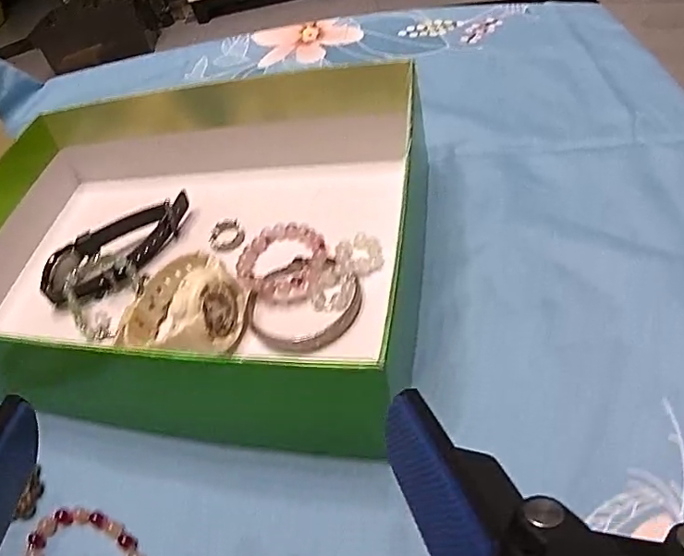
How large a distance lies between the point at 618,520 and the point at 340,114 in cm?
26.8

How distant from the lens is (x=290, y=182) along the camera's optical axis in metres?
0.367

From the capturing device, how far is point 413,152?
260 mm

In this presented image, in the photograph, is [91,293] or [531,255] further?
[91,293]

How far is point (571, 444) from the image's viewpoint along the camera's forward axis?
220mm

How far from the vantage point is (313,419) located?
0.210 metres

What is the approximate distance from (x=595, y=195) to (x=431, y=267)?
0.115m

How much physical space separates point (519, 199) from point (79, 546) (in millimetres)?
295

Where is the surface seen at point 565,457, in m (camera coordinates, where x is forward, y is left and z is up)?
(0.218, -0.096, -0.074)

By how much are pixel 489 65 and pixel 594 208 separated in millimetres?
183

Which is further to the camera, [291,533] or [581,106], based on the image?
[581,106]

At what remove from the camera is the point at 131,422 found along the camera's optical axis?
9.86 inches

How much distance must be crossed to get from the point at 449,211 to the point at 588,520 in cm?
19.0

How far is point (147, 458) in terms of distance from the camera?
0.247 meters

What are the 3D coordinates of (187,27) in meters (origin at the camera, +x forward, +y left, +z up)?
(1.828, 0.521, 0.894)

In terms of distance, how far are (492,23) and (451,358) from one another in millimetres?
364

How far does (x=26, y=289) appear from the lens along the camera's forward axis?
1.116 ft

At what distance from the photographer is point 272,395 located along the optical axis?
0.657ft

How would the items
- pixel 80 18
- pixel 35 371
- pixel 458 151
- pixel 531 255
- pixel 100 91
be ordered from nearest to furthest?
pixel 35 371 → pixel 531 255 → pixel 458 151 → pixel 100 91 → pixel 80 18

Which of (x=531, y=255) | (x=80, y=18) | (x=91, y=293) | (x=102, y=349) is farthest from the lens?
(x=80, y=18)

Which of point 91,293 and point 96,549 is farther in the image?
point 91,293

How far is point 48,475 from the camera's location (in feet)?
0.802

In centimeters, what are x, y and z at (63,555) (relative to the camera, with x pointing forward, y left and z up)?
(21.4, 11.9, -12.9)
